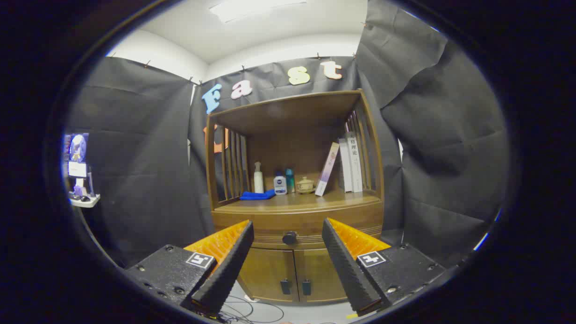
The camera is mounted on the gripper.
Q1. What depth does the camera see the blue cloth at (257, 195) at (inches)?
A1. Its depth is about 24.8 inches.

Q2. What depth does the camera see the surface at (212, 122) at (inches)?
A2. Its depth is about 20.4 inches.

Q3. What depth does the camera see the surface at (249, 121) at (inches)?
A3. Its depth is about 23.6 inches.

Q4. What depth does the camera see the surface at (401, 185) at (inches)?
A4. Its depth is about 32.3 inches.

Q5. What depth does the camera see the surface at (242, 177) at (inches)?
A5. Its depth is about 28.3 inches.

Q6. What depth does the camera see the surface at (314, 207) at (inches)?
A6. Its depth is about 16.0 inches.

